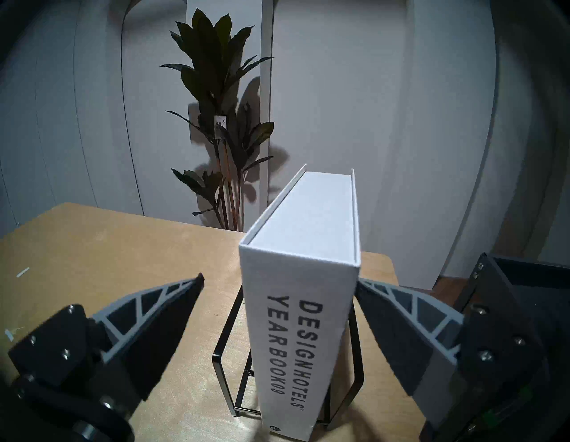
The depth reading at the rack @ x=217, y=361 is 15.6 cm.
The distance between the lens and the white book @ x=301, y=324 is 9.2 cm.
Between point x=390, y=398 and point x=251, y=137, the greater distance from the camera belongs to point x=251, y=137.
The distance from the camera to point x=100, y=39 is 121.2 cm.
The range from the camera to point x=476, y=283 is 30.5 cm.
